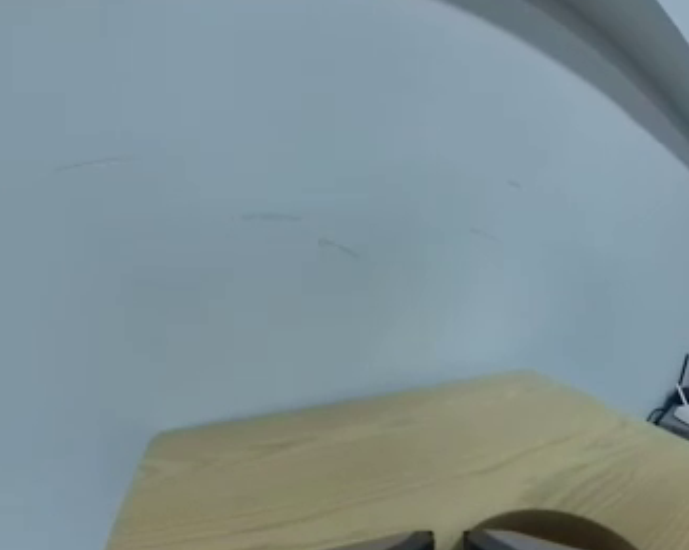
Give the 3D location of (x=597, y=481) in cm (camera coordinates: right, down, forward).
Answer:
(22.5, 18.1, 18.5)

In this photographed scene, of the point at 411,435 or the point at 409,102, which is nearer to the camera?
the point at 411,435

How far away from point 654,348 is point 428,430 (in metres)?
0.858

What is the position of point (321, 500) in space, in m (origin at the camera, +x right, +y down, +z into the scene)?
(-0.030, 0.183, 0.228)

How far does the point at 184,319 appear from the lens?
363 millimetres

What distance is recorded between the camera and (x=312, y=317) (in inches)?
15.84

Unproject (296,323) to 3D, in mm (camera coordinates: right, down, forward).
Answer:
(-60, 57, 398)

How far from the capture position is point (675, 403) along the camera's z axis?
0.724m

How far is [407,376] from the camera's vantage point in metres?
0.438

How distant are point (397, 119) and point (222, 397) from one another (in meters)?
0.404

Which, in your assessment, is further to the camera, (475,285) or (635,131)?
(635,131)

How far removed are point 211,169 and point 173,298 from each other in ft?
0.463

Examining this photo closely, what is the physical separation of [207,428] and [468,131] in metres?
0.519

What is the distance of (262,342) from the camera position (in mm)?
387

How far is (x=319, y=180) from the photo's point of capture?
0.394 m

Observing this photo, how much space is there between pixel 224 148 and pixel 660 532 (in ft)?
1.815

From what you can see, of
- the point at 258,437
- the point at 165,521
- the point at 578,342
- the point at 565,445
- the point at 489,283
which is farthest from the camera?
the point at 578,342

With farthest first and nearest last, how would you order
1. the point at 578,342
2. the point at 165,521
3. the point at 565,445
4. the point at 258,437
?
the point at 578,342 > the point at 258,437 > the point at 565,445 > the point at 165,521

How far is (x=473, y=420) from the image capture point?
328mm

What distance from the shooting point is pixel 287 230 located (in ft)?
1.277

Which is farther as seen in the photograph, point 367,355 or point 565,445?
point 367,355

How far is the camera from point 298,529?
198 millimetres

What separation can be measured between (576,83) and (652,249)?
1.536 feet
